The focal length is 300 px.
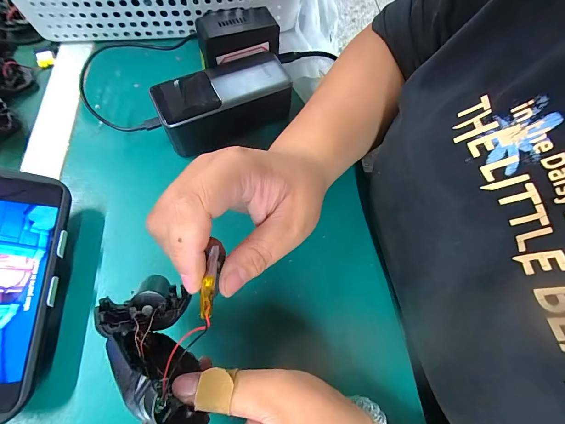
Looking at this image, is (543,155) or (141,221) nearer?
(543,155)

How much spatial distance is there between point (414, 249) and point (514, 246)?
0.202ft

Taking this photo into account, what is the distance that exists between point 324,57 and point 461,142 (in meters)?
0.235

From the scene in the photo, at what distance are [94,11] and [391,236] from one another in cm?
39.3

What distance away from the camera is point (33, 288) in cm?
21.7

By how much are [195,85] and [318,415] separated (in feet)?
0.910

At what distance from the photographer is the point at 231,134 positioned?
29.7 centimetres

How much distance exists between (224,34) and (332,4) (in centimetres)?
19.8

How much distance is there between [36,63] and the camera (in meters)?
0.362

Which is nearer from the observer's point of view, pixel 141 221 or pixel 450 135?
pixel 450 135

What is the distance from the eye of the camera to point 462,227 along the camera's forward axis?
0.181 metres

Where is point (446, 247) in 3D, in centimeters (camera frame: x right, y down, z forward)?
(10.5, 2.3, 18.8)

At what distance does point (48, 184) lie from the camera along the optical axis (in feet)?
0.806

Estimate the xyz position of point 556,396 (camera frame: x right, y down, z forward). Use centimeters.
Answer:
(12.2, 8.2, 13.2)

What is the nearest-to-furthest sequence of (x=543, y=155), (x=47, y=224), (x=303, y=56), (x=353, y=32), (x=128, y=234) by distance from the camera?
(x=543, y=155)
(x=47, y=224)
(x=128, y=234)
(x=303, y=56)
(x=353, y=32)

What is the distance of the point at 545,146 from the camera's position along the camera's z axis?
0.500 feet

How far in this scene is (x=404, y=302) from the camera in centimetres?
23.4

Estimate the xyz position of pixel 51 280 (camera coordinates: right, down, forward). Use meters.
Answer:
(-0.174, 0.052, 0.223)

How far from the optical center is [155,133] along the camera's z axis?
11.61 inches

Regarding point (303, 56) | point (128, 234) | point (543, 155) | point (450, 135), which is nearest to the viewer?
point (543, 155)

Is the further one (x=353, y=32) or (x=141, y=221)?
(x=353, y=32)

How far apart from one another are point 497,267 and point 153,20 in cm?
41.4

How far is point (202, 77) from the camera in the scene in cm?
28.1
